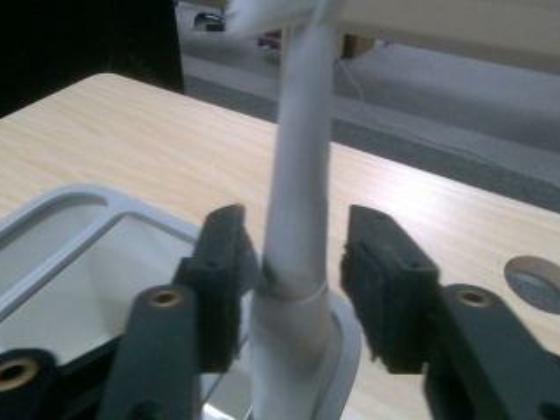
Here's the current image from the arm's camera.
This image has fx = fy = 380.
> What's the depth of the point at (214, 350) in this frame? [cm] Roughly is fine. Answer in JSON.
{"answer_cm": 7}
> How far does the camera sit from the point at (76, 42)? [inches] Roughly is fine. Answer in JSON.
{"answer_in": 41}
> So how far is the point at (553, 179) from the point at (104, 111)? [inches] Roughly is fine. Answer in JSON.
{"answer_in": 56}
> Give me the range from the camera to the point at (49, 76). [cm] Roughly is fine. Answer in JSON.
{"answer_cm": 99}
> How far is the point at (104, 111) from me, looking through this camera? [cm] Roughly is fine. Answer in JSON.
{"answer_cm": 43}
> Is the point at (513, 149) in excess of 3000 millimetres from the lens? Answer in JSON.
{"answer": false}
